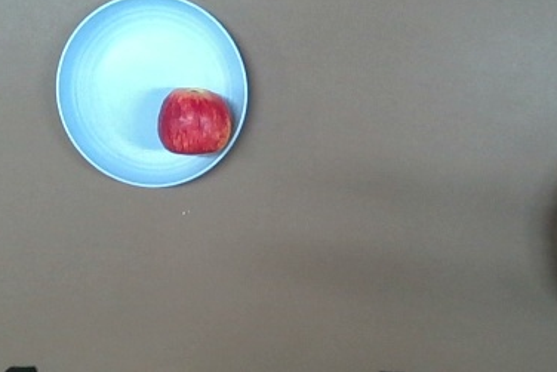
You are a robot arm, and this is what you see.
bigger irl: the light blue plate near <145, 45> or the red apple near <196, 126>?

the light blue plate

To get to the light blue plate near <145, 45>, what vertical direction in the photo does the red apple near <196, 126> need to move in?

up

which way must the light blue plate near <145, 45> travel sideways to end up centred in the photo?

right

